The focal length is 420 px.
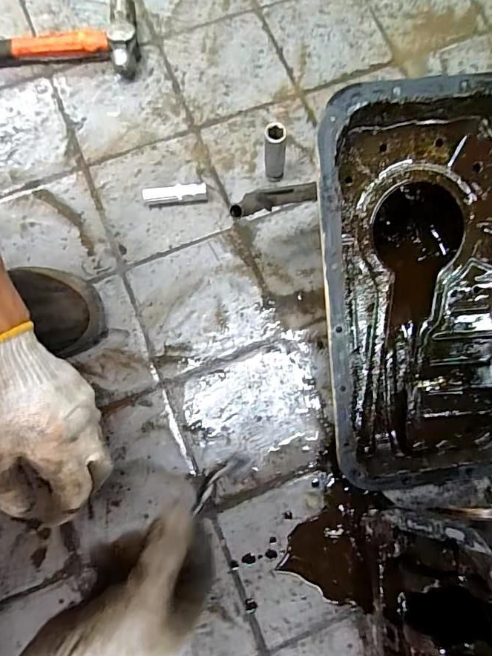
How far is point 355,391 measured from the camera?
41.7 cm

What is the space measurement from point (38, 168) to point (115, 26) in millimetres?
215

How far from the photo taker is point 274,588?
1.457 ft

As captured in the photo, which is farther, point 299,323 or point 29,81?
point 29,81

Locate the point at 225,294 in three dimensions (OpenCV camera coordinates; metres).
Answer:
(-0.023, -0.040, 0.529)

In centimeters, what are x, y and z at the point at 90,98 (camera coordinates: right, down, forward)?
(-20.6, -30.8, 60.5)

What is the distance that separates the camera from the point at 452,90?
14.44 inches

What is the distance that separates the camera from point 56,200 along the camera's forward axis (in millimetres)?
574

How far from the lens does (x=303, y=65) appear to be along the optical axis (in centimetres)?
61.3

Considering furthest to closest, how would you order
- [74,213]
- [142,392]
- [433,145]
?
[74,213] → [142,392] → [433,145]

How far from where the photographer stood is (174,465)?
18.98 inches

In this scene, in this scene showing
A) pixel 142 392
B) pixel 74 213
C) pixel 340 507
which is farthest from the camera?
pixel 74 213

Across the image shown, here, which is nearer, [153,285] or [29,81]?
[153,285]

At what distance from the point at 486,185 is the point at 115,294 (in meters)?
0.429

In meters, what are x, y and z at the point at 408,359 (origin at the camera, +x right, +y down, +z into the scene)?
(0.183, 0.036, 0.460)

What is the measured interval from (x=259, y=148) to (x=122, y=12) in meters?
0.259

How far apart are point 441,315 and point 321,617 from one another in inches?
13.73

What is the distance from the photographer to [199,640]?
43.5 cm

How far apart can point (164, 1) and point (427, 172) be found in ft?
1.613

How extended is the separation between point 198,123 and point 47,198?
8.74 inches

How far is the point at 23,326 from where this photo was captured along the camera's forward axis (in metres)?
0.347

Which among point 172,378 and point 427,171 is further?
point 172,378

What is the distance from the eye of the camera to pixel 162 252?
0.548 m
